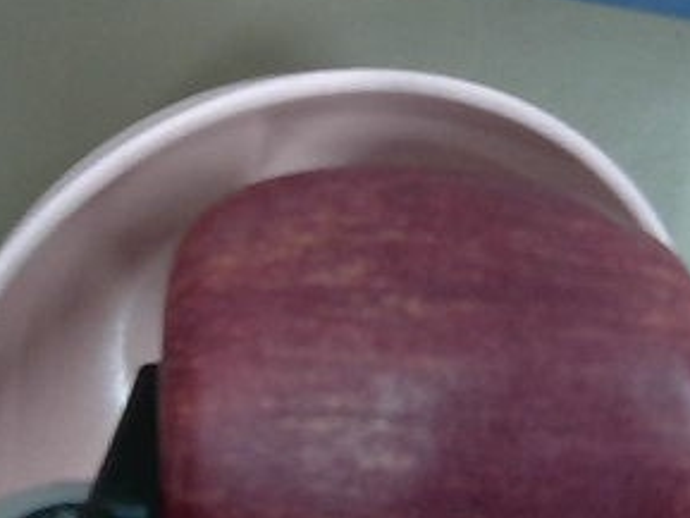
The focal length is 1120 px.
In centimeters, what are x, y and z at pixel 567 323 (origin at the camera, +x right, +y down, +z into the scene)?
(2.5, 0.7, 12.8)

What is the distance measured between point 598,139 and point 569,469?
116mm

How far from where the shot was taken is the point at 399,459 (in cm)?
12.0

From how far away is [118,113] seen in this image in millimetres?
194

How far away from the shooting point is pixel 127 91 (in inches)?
7.60

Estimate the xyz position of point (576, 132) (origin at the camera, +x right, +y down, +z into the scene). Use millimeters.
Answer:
(46, -25, 223)

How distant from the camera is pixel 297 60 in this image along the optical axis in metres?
0.200

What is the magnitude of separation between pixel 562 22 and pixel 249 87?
2.90 inches

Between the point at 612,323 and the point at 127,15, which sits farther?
the point at 127,15

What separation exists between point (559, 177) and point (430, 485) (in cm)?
10.7

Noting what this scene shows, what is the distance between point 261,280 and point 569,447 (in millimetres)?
40

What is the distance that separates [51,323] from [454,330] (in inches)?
3.47

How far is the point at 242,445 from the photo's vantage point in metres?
0.120

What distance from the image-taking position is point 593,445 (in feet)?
0.405

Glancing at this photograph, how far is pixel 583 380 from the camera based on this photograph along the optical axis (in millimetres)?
125

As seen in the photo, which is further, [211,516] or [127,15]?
[127,15]

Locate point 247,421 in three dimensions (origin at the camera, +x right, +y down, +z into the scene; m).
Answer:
(-0.010, 0.017, 0.121)

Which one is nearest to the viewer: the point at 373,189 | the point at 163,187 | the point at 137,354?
the point at 373,189

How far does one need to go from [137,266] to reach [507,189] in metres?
0.076

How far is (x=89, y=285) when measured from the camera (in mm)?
193

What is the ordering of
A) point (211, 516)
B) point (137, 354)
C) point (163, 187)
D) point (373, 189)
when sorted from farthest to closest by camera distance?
point (137, 354) → point (163, 187) → point (373, 189) → point (211, 516)

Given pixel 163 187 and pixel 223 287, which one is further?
pixel 163 187

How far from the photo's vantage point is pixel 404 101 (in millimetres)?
199
